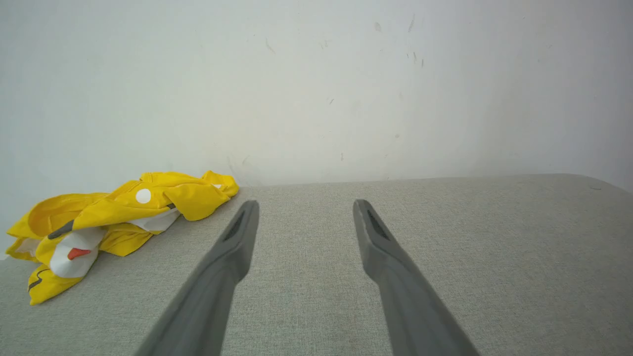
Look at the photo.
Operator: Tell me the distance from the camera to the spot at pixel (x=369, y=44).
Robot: Roughly 18.1 inches from the viewpoint.
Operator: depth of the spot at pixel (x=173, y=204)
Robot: The depth is 12.2 inches.
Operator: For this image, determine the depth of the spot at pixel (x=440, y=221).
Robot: About 13.4 inches.
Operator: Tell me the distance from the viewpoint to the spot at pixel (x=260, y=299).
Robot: I'd say 9.4 inches.
